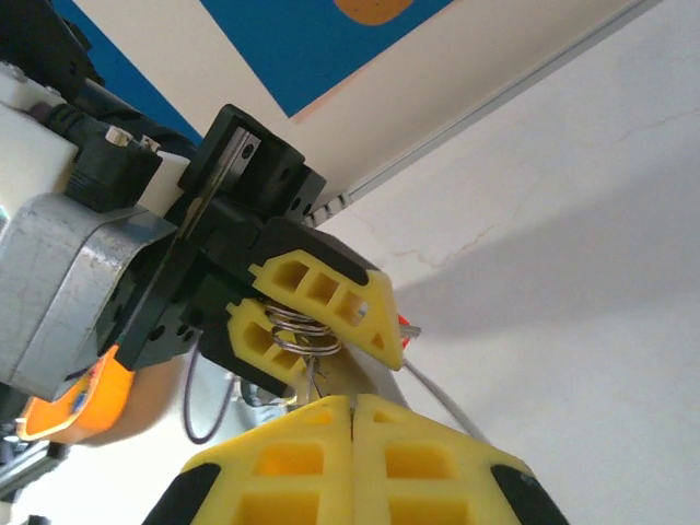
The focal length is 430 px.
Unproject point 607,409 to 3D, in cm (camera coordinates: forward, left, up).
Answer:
(34.1, -20.8, -11.8)

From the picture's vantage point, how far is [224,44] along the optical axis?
57.9cm

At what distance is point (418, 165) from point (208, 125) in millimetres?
321

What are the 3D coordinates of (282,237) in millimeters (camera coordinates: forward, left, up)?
(144, 22, 8)

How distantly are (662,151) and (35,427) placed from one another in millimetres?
920

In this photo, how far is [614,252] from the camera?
414 millimetres

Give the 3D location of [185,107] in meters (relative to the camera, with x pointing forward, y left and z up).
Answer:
(0.619, 0.235, 0.224)

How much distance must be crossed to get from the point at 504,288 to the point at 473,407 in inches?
5.13

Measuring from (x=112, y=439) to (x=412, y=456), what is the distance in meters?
0.712

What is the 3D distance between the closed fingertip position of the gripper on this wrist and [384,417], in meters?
0.015

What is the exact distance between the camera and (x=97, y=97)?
0.162 m

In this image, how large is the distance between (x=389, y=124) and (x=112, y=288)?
0.687 metres

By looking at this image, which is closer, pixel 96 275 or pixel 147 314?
pixel 96 275

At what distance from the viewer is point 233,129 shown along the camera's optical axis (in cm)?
14.8

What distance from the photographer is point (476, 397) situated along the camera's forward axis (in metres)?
0.401

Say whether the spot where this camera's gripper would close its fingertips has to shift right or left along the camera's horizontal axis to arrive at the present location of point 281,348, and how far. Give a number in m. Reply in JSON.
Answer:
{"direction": "left", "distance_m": 0.024}

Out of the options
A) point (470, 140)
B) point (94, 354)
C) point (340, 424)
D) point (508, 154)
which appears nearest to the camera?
point (340, 424)

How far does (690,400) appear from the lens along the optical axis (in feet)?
1.043

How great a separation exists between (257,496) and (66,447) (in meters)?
0.810

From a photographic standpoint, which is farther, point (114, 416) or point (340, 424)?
point (114, 416)

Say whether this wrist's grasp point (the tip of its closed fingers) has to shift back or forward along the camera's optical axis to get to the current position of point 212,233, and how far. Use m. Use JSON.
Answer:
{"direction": "forward", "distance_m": 0.051}

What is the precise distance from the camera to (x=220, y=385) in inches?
23.02

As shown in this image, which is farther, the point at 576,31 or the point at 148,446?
the point at 576,31

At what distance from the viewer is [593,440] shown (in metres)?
0.334

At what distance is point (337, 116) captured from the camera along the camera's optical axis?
0.687 m

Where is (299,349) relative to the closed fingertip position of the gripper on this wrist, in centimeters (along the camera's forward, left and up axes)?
(5.4, 1.8, 0.4)

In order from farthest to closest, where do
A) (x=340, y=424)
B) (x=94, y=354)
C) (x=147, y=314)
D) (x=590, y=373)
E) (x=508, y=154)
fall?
(x=508, y=154) > (x=590, y=373) > (x=147, y=314) > (x=94, y=354) > (x=340, y=424)
